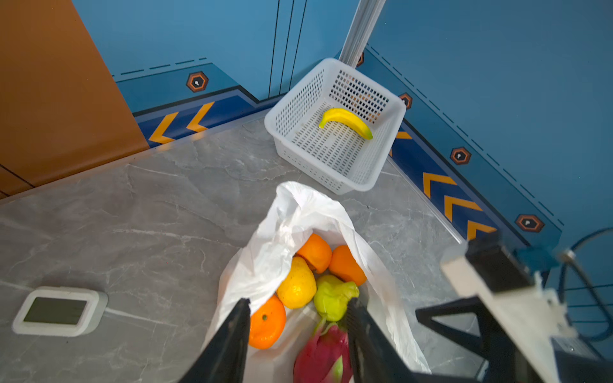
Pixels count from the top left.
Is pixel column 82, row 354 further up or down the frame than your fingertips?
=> down
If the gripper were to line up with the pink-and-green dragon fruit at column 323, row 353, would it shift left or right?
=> right
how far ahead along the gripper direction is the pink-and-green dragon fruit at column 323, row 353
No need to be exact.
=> 0.12 m
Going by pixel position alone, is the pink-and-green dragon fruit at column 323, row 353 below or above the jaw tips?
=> below
